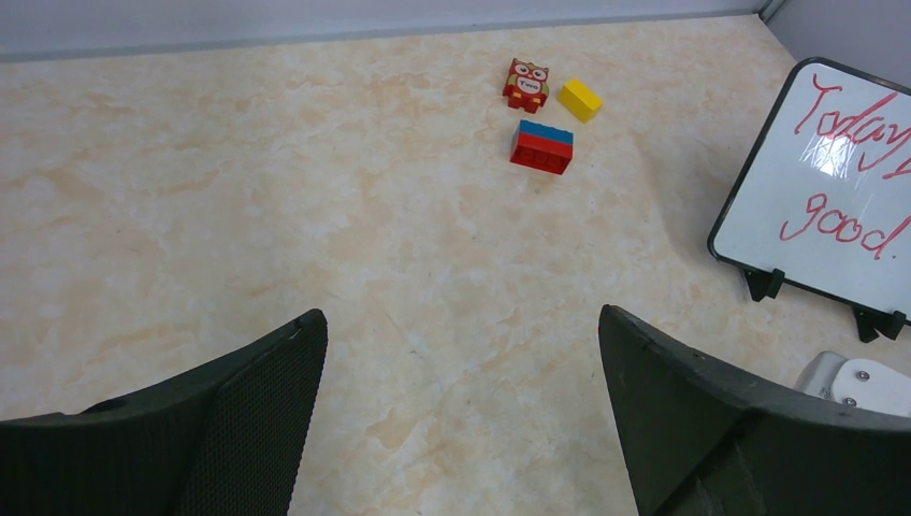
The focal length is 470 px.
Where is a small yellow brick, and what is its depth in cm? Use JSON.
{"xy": [577, 97], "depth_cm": 57.2}
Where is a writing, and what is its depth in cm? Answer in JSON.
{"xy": [826, 220], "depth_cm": 47.5}
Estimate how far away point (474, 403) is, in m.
0.401
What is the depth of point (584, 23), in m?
0.692
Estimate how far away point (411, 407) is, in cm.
39.0
